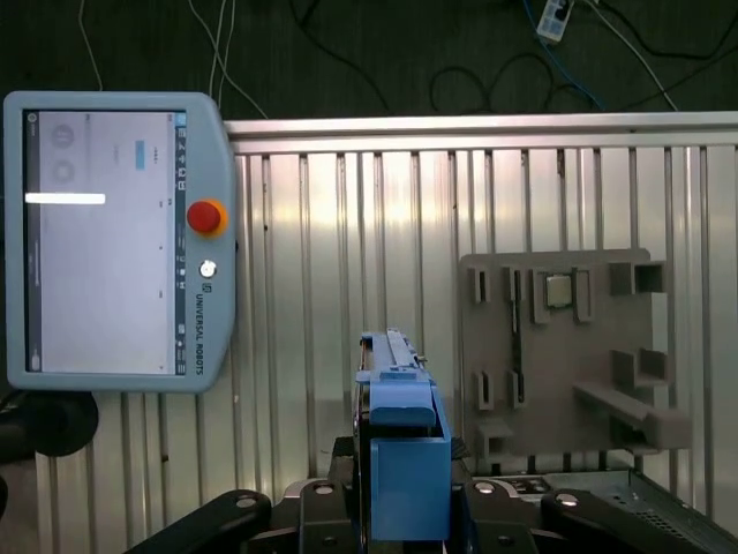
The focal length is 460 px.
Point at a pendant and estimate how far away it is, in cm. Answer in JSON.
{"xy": [110, 242], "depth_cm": 45.2}
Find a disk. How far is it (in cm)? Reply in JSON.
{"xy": [400, 443], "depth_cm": 12.0}
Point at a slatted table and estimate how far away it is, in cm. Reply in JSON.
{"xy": [301, 255], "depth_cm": 48.9}
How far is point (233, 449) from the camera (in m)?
0.491
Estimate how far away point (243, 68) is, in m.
1.317
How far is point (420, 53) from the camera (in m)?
1.324
